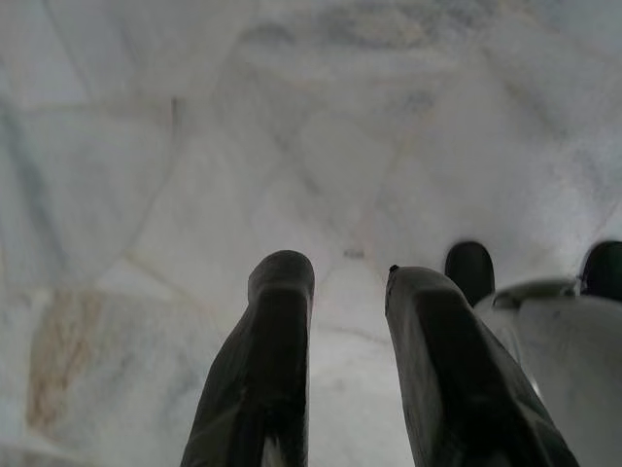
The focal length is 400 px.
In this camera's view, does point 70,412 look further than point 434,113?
Yes

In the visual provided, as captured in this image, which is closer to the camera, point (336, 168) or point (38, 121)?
point (336, 168)

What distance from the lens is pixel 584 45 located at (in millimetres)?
585

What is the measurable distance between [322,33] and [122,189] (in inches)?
17.22

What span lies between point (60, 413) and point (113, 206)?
41.0cm

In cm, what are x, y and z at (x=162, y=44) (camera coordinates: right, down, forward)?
(-26.2, -32.7, 67.5)

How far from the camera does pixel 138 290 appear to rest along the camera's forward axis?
0.706m

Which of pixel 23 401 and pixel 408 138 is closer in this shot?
pixel 408 138

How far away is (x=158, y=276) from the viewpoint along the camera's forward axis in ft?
2.293

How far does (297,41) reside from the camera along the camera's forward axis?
2.092 ft

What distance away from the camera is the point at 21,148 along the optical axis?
0.783m

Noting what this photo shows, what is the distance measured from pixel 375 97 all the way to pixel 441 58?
0.381 feet

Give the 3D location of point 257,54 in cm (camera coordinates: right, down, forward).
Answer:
(-9.5, -29.5, 64.9)

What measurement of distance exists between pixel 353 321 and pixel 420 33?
0.470m

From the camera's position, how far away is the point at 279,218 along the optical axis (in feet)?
2.168

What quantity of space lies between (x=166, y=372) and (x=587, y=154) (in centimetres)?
78.0

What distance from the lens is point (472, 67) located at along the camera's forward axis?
605 mm

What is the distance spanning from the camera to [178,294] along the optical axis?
27.37 inches

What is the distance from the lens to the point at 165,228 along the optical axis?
0.693 m

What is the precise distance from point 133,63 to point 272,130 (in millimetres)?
286

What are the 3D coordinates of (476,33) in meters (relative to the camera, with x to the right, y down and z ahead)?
(0.250, -0.308, 0.602)
